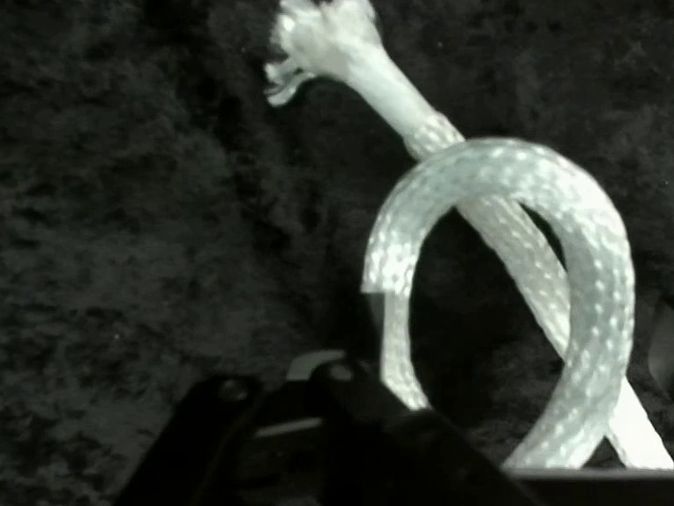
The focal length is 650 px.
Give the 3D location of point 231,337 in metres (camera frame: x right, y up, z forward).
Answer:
(-0.028, -0.023, 0.180)

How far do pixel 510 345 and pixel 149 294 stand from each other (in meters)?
0.10

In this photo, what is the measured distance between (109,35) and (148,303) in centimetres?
6.7

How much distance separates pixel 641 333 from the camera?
0.613 ft

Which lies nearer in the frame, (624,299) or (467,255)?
(624,299)

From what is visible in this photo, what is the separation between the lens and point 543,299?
167 millimetres

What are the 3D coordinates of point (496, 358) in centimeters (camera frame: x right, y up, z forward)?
(4.6, -3.1, 18.6)

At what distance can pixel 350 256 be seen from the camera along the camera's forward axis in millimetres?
176

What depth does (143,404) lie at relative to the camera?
184mm

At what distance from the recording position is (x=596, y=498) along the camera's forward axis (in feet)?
0.29

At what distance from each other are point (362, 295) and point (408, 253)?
1.6 cm

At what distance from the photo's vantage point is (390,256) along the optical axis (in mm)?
155

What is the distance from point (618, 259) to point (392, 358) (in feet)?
0.19

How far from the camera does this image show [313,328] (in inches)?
7.12

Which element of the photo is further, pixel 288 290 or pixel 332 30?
pixel 288 290

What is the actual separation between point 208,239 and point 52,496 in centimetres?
8.6

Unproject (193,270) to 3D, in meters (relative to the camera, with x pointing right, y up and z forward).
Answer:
(-0.037, -0.005, 0.175)

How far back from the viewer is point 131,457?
0.19 m

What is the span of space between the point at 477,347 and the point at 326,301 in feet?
0.15

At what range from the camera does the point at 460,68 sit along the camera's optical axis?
6.47 inches
